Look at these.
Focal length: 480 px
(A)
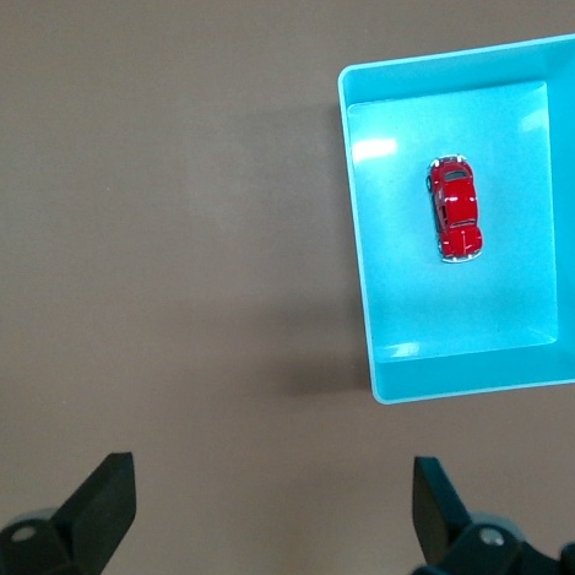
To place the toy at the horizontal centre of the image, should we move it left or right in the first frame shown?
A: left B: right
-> A
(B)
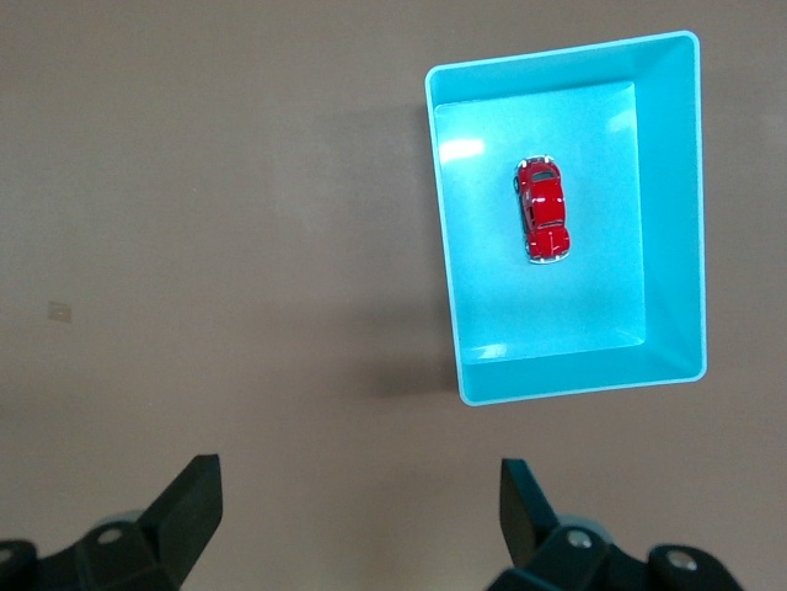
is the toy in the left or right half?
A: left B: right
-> B
